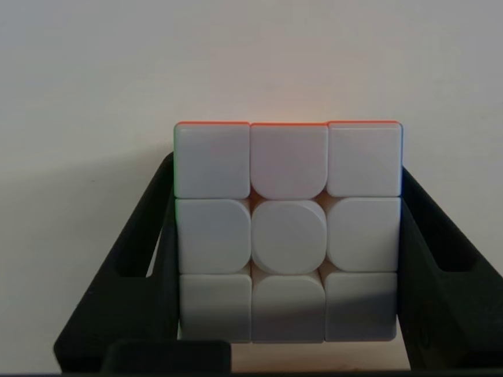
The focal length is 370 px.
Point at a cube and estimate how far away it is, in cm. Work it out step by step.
Location: (288, 231)
Opposite edges: (251, 237), (326, 237)
Span in pixels = 326 - 251 = 75 px
Actual span ≈ 2.0 cm
Depth = focal length * actual span / span in pixels = 370 * 2.0 / 75 = 9.9 cm
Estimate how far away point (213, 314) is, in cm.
10.4
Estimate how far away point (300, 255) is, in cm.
10.2
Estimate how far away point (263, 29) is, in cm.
15.6
